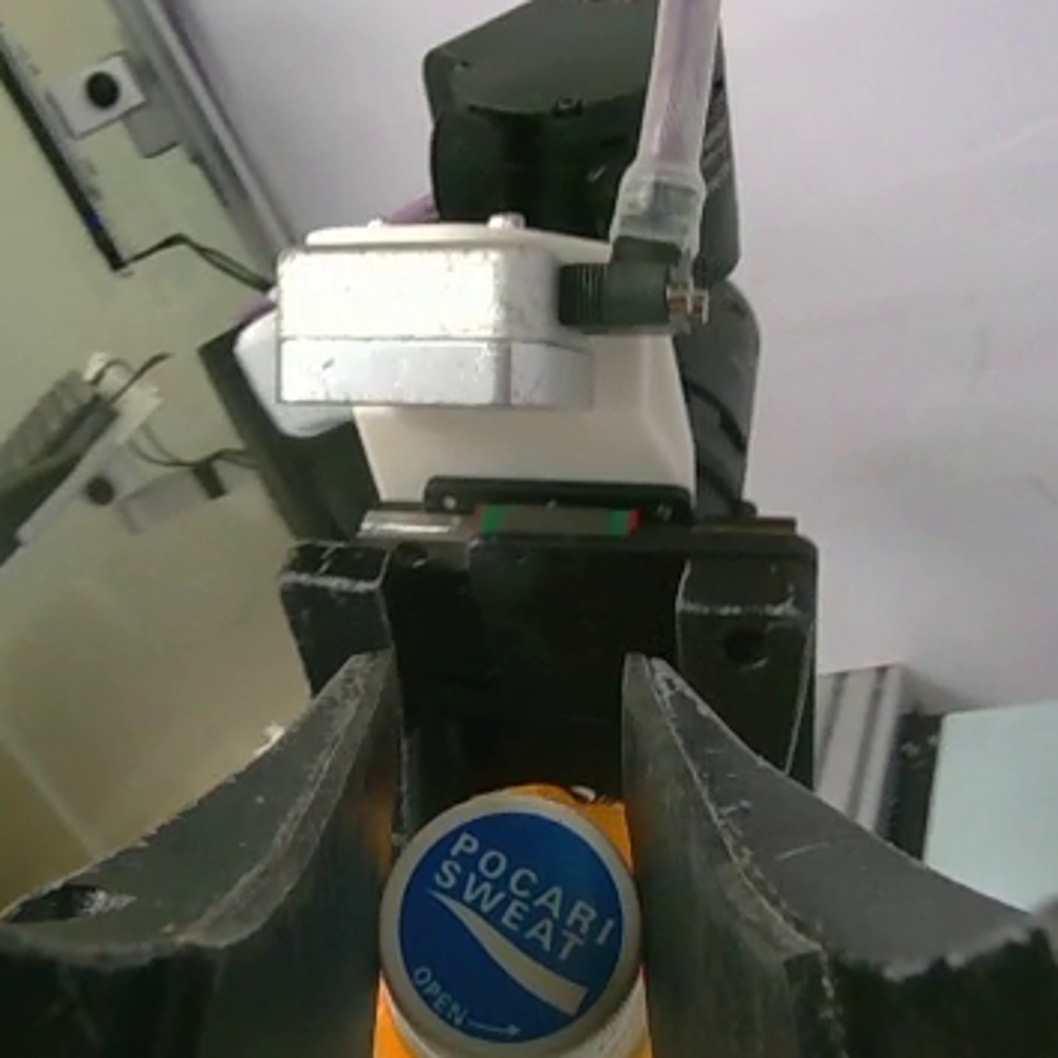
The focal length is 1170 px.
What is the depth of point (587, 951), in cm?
11.9
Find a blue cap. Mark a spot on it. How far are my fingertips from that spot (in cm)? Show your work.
Where the fingertips would meet: pixel (515, 675), depth: about 14.9 cm
Blue cap: pixel (506, 916), depth: about 12.1 cm
Forward = object depth - fingertip depth = 12.1 - 14.9 = -2.8 cm
Right of the fingertips: about -0.1 cm
Down from the fingertips: about 2.2 cm
Total distance = sqrt(forward^2 + right^2 + down^2) = sqrt((-2.8)^2 + (-0.1)^2 + 2.2^2) = 3.6 cm
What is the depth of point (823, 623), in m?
0.835
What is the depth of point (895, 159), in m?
0.650
